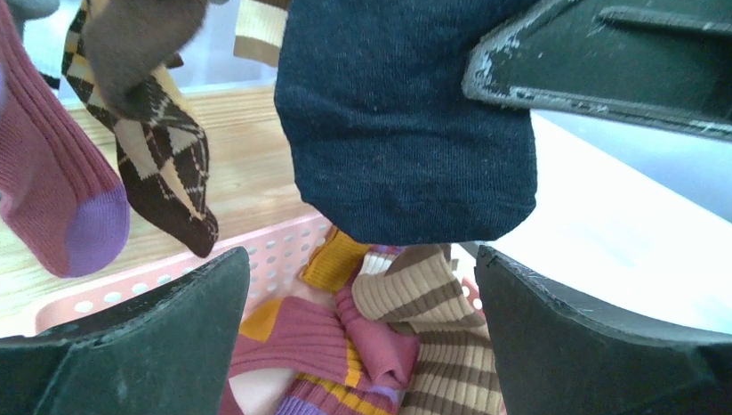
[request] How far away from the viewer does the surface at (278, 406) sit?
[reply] 0.263 m
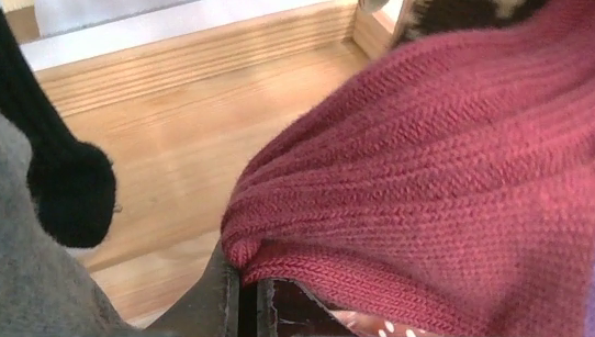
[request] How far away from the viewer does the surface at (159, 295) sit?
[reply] 0.299 m
